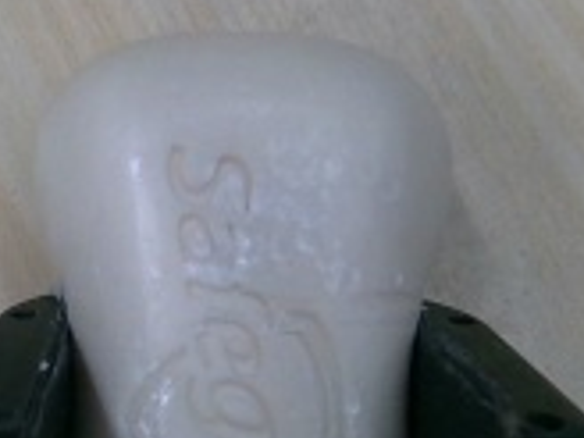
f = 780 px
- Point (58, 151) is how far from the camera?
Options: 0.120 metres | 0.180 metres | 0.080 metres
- 0.080 metres
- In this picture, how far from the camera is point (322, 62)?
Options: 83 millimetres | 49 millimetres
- 83 millimetres
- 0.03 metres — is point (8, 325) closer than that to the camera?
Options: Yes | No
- No
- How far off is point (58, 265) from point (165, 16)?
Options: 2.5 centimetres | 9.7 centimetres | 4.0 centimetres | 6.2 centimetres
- 6.2 centimetres
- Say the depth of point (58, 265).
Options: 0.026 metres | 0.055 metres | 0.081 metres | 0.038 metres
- 0.081 metres
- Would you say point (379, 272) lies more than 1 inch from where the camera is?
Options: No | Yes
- Yes
